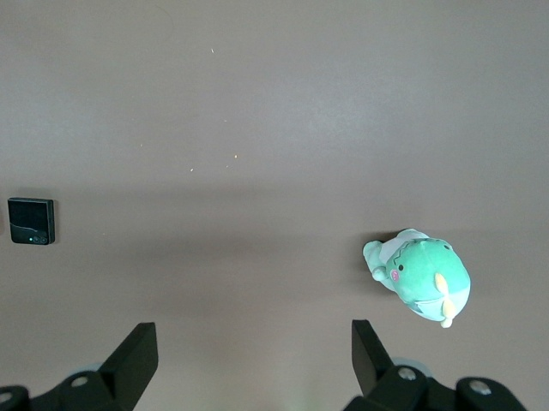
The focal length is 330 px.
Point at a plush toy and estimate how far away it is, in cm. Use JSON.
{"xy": [420, 267], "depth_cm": 43.4}
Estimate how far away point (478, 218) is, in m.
0.585
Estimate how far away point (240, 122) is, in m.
0.568
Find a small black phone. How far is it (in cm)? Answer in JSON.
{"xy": [31, 214], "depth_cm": 59.2}
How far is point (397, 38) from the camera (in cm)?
53.7
